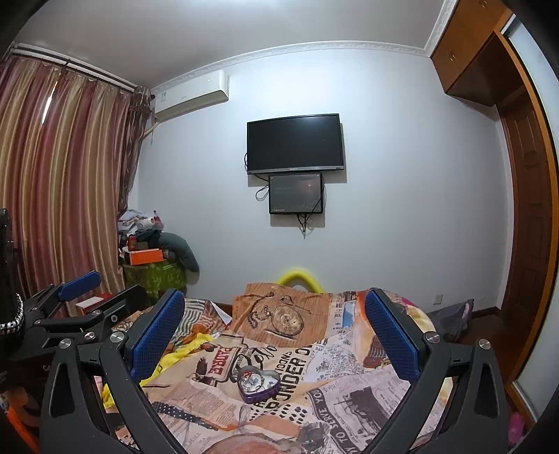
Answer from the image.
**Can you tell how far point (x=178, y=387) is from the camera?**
Its depth is about 380 millimetres.

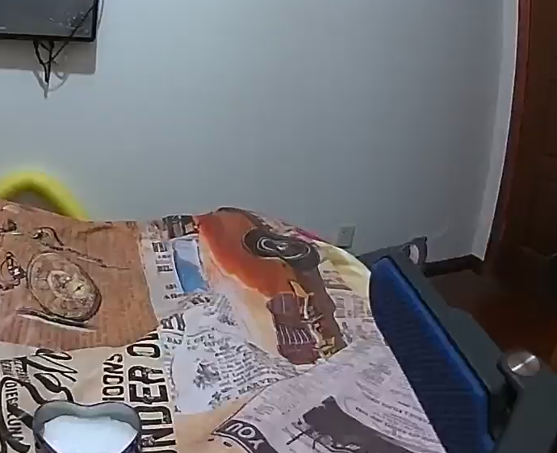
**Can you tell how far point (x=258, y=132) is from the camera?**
Its depth is about 1753 millimetres.

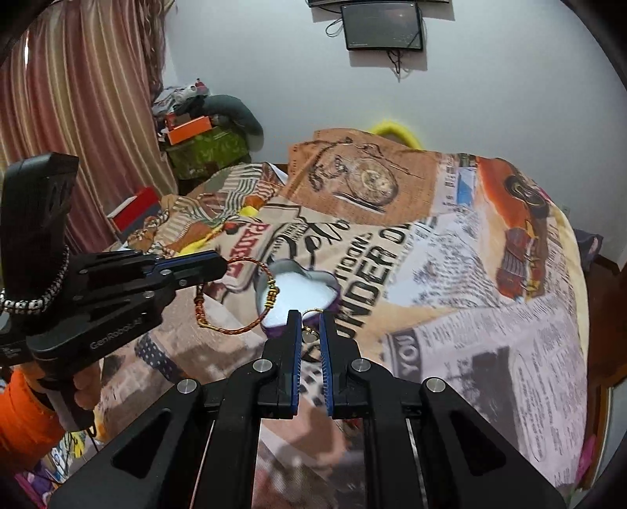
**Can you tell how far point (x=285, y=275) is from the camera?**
Its depth is about 306 millimetres.

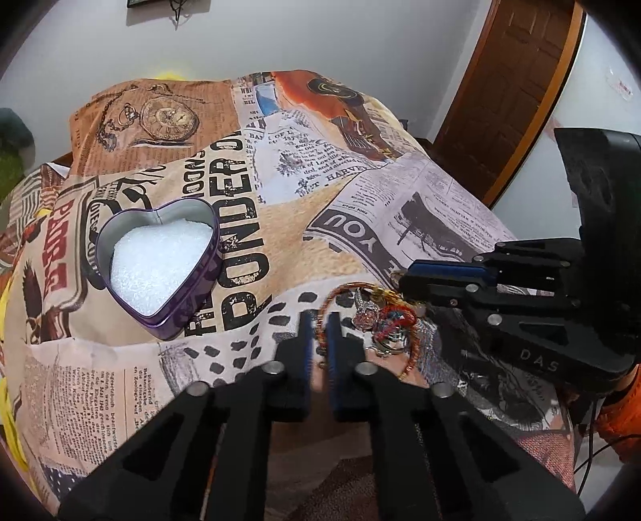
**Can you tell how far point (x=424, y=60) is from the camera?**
Its depth is about 1258 millimetres.

